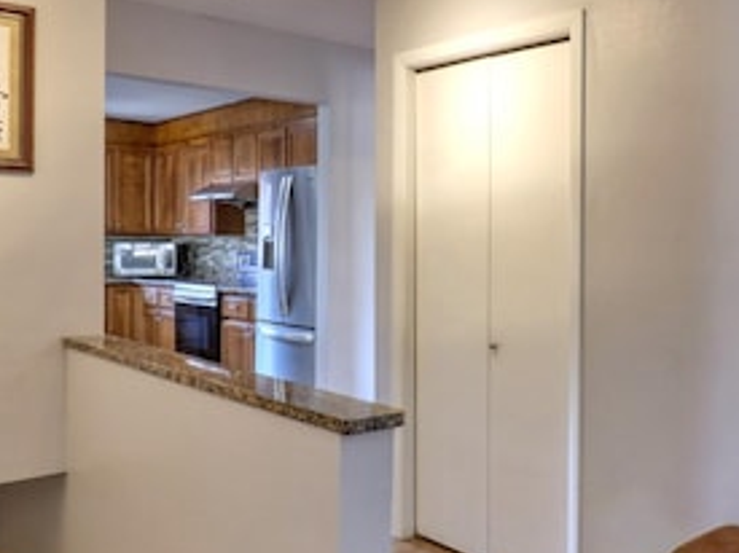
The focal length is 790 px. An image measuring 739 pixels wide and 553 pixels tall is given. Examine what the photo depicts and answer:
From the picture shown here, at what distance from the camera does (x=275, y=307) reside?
4894 mm

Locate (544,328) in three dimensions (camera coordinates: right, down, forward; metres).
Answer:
(0.66, 0.19, 2.87)

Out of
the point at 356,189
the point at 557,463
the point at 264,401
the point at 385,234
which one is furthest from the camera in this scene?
the point at 356,189

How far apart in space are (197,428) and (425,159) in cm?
166

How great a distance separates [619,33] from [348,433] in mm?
1687

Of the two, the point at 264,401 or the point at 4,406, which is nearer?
the point at 264,401

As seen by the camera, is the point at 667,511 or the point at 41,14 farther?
the point at 41,14

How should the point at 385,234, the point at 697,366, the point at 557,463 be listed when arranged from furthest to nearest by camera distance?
1. the point at 385,234
2. the point at 557,463
3. the point at 697,366

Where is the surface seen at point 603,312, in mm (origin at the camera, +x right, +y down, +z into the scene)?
(796, 121, 2593)

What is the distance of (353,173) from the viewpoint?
15.4 feet

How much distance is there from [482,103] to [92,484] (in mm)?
1943

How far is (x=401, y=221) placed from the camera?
343 centimetres

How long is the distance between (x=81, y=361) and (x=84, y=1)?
4.16 feet

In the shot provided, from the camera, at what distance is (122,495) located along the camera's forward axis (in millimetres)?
2568

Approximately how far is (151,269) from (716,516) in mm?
5319

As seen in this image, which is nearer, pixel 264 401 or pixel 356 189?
pixel 264 401

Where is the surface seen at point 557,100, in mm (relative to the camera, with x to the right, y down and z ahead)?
(687, -637, 2773)

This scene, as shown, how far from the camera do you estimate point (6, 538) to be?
3.41 metres

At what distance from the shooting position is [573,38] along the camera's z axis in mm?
2633

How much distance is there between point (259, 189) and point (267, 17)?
51.0 inches

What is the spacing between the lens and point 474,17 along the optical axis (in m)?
3.05

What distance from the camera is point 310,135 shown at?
476cm

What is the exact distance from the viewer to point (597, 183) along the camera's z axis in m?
2.59
